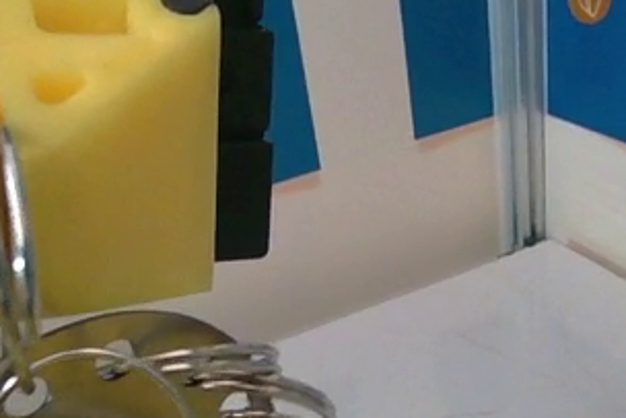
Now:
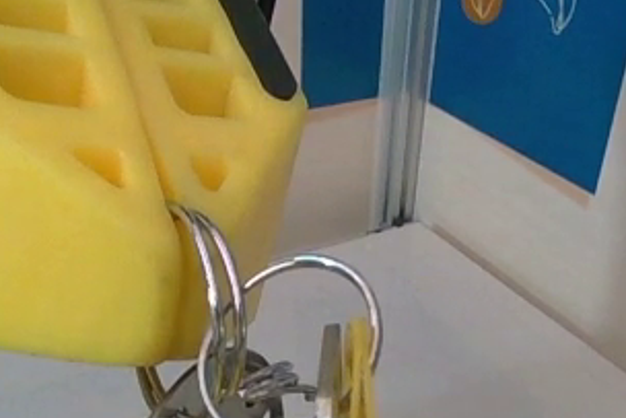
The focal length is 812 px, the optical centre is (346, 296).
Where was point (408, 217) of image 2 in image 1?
[540, 236]
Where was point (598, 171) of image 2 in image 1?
out of view
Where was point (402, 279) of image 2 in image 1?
[538, 299]
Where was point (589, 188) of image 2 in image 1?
out of view
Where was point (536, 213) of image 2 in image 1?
out of view
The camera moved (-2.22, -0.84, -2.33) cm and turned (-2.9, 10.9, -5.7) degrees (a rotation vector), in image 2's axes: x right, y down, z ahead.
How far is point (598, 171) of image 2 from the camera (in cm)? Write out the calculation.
Match in image 1: out of view, so can't triangulate
Estimated depth ≈ 71.2 cm
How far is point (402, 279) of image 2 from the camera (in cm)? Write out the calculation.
Match in image 1: (538, 299)
Lens distortion: small
Without the rotation = (538, 299) rotated by (2.9, -10.9, 5.7) degrees = (381, 269)
Parallax in x = 381 - 402 = -21 px
Pixels from centre = 381 - 346 = 35 px
Depth = (focal length · move right - pixels from centre · move ahead) / parallax = (812 · (-2.22) - 35 · (-2.33)) / (-21) = (-1802.64 - (-81.55)) / (-21) = -1721.09 / (-21) = 82.0 cm
